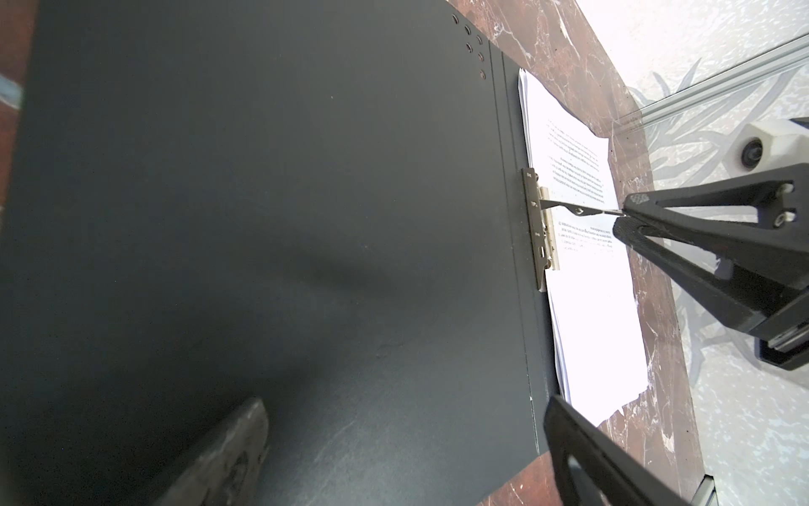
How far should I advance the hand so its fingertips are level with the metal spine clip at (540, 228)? 15.8cm
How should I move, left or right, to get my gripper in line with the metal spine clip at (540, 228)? right
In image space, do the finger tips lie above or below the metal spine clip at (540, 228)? below
